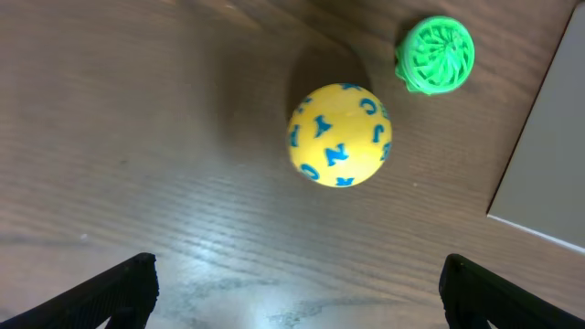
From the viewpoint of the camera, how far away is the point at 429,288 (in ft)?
0.828

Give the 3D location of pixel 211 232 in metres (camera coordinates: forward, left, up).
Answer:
(0.225, 0.063, -0.051)

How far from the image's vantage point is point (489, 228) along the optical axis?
0.253 m

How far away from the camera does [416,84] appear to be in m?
0.215

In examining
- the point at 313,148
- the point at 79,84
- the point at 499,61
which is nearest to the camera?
the point at 313,148

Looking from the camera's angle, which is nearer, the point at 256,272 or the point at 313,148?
the point at 313,148

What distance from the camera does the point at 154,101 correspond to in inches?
8.28

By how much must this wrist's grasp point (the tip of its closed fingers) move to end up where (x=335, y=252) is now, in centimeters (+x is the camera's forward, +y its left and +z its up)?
(14.3, -3.4, -3.7)

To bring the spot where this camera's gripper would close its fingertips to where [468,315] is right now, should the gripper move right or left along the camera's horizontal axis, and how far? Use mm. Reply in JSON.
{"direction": "right", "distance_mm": 50}

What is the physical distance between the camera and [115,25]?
0.202 m

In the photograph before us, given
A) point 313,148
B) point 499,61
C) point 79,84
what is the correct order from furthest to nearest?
point 499,61, point 79,84, point 313,148

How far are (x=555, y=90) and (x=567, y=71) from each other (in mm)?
16

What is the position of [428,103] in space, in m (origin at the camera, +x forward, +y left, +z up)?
(0.235, -0.106, 0.049)

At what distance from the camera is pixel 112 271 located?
78mm

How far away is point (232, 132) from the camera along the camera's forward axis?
8.63 inches

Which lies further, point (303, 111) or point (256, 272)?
point (256, 272)

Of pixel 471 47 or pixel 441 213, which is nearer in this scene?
pixel 471 47

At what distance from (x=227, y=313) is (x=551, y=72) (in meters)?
0.324

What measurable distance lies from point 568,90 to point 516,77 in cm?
3.5

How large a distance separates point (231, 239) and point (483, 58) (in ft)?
0.809

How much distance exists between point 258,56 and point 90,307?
187 millimetres

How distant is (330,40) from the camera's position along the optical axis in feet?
0.723

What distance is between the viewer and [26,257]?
21.1 centimetres

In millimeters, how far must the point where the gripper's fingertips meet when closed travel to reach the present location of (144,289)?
45

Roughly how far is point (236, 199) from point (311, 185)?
0.058 m

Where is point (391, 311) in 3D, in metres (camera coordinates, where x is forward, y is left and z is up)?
(0.250, -0.082, -0.124)

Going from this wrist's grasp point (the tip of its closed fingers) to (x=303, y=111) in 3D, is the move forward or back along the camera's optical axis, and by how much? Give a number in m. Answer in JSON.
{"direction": "forward", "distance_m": 0.085}
